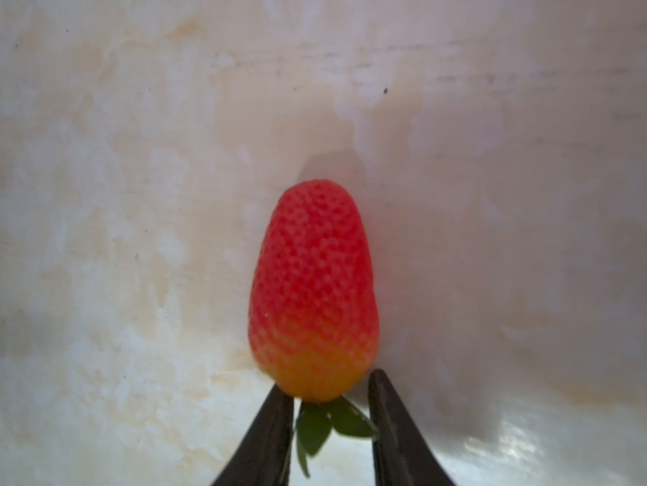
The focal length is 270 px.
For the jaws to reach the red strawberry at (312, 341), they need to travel 0.5 cm left, 3.3 cm up and 1.1 cm back.
